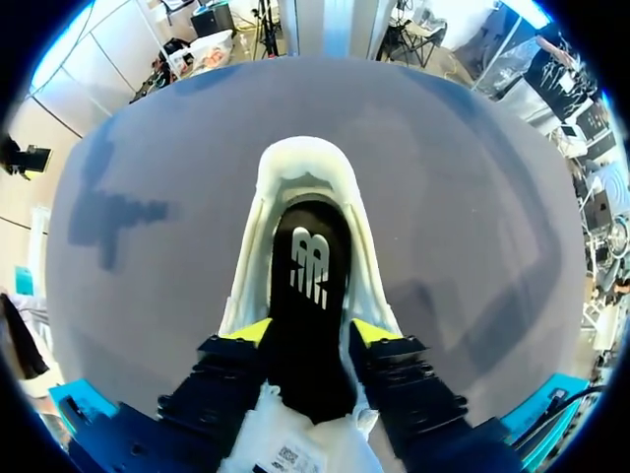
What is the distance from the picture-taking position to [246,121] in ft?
0.73

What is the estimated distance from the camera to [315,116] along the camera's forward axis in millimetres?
222

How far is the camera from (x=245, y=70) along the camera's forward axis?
24.5 cm

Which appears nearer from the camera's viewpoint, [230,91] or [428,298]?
[428,298]

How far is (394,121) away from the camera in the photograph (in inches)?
8.72

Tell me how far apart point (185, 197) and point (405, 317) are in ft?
0.90

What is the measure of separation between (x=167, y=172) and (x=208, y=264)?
142 millimetres

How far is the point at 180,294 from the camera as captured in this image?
0.620ft

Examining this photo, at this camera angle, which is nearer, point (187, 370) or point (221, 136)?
point (187, 370)

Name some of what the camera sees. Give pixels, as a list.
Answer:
- black insole (308,265)

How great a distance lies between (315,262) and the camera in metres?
0.12

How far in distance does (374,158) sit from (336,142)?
1.83 inches

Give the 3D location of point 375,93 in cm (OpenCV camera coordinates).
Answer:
(8.8, -21.0, 23.1)

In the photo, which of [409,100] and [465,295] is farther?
[409,100]

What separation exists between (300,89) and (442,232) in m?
0.26

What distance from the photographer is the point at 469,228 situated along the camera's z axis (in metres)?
0.20

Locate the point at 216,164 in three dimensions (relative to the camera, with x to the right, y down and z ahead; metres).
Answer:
(-0.114, -0.091, 0.213)

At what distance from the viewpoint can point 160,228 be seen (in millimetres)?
202
